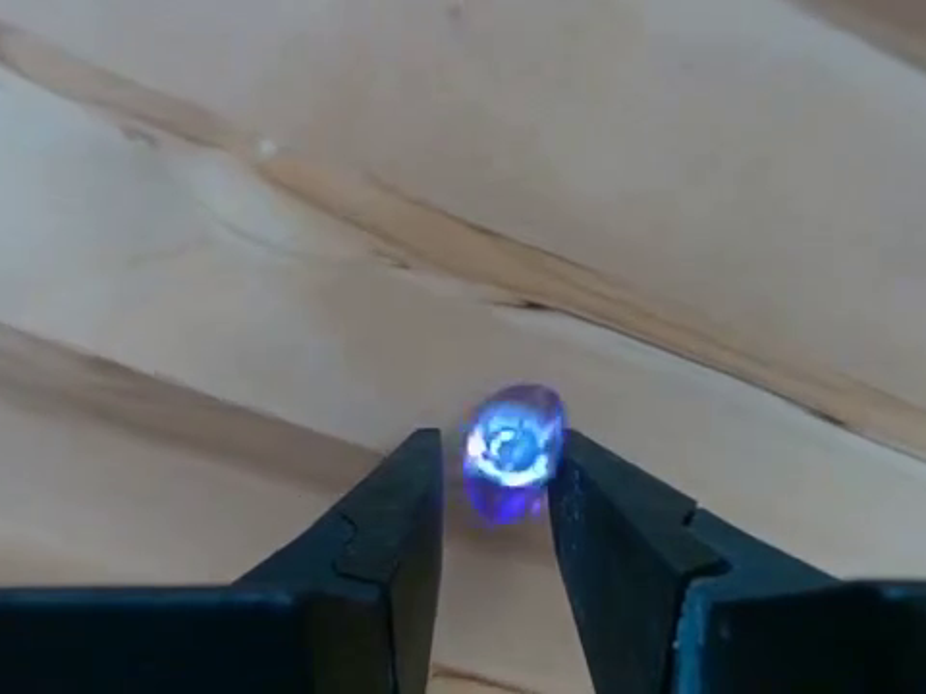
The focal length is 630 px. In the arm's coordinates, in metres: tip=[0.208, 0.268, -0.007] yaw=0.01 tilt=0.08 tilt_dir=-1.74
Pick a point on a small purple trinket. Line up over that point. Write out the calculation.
Small purple trinket: at (512, 448)
Where the gripper would land: (503, 455)
Gap right in the picture ~ 0.000 m
Gap up in the picture ~ 0.004 m
Picture right, in the arm's axes = (cos(yaw), sin(yaw)) = (cos(0.01), sin(0.01)) = (1.000, 0.010)
Picture up, in the arm's axes = (-sin(yaw), cos(yaw)) = (-0.010, 1.000)
Move = gap right * picture right + gap up * picture up = 0.000 * (1.000, 0.010) + 0.004 * (-0.010, 1.000) = (0.000, 0.004) m
Target = tip + move = (0.208, 0.268) + (0.000, 0.004) = (0.208, 0.272) m
Length of the move = sqrt(0.000**2 + 0.004**2) = 0.004 m
Lined up before moving (within 0.02 m)? 0.004 < 0.02, so yes
